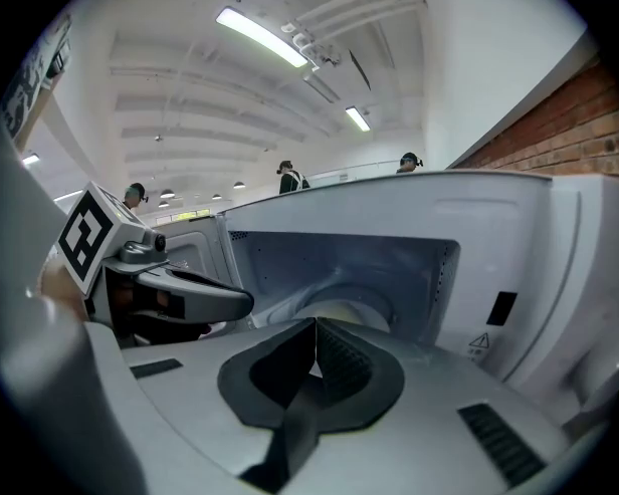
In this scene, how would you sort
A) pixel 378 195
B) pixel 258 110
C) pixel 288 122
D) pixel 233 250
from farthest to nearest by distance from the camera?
pixel 288 122
pixel 258 110
pixel 233 250
pixel 378 195

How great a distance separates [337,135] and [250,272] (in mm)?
5320

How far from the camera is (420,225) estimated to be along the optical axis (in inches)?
2.57

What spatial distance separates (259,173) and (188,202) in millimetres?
2859

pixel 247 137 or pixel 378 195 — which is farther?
pixel 247 137

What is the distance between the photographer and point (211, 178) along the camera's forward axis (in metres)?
4.807

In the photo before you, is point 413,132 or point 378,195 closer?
point 378,195

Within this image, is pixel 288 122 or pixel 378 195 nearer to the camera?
pixel 378 195

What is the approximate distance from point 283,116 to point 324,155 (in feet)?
5.589

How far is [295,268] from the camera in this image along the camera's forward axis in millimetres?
392

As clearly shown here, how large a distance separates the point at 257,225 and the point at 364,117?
4076 mm

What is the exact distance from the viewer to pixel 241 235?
255 mm

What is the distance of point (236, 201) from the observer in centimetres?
545.0

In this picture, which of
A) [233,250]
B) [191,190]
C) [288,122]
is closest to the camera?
[233,250]

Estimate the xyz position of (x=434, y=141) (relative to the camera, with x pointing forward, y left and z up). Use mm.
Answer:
(1850, -2212, 1896)

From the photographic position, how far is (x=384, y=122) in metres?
3.167

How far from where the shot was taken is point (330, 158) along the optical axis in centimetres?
436.9

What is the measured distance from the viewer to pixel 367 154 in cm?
393.3

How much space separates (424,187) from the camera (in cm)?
5.8

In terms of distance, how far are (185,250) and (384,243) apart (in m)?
0.397

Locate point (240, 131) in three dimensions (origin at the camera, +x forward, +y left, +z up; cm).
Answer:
(347.8, 199.9, 330.0)

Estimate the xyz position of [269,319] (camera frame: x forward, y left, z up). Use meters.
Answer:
(0.274, 0.077, -0.139)

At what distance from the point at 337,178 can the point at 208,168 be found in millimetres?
4498
